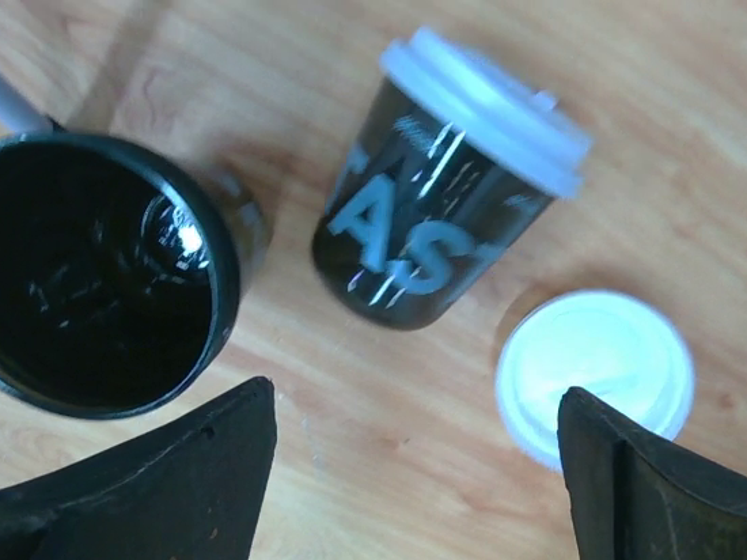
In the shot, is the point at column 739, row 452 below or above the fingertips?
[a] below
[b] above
a
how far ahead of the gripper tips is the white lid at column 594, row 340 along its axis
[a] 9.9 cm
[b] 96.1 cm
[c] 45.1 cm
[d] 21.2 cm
a
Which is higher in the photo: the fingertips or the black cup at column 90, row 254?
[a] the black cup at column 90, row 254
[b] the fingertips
a
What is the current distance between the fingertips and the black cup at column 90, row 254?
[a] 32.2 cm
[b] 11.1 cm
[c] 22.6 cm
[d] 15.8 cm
d
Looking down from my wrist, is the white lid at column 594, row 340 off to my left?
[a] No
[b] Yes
a
